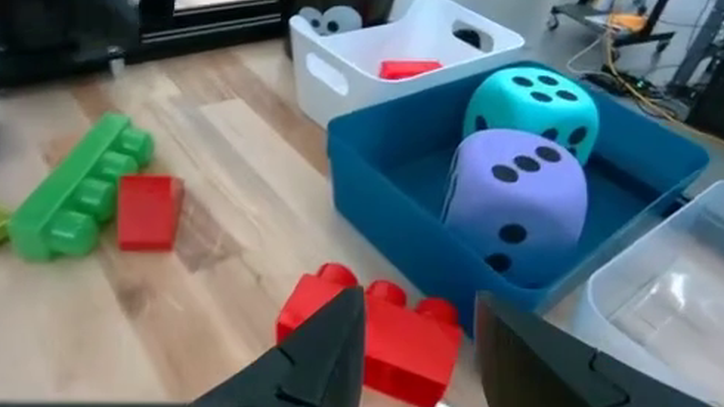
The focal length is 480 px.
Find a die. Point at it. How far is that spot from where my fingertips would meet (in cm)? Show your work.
Where the fingertips would meet: at (423, 308), depth ≈ 10.9 cm
Die: at (517, 194), depth ≈ 28.1 cm
Ahead = object depth - fingertip depth = 28.1 - 10.9 = 17.2 cm
Right of the fingertips ≈ 7.2 cm
Down from the fingertips ≈ -3.7 cm
Total distance = √(ahead² + right² + down²) = √(17.2² + 7.2² + (-3.7)²) = 19.0 cm
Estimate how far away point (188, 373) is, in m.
0.261
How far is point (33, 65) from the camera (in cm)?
42.6
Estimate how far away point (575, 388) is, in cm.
6.3
